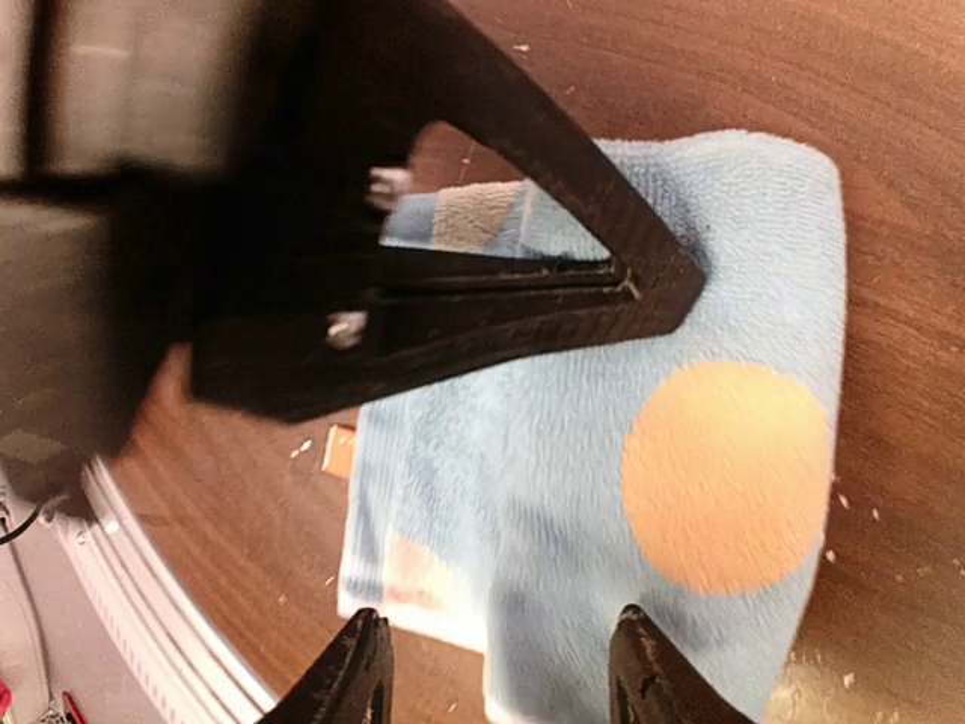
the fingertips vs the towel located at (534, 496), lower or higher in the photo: lower
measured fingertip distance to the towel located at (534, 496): 1.3 inches
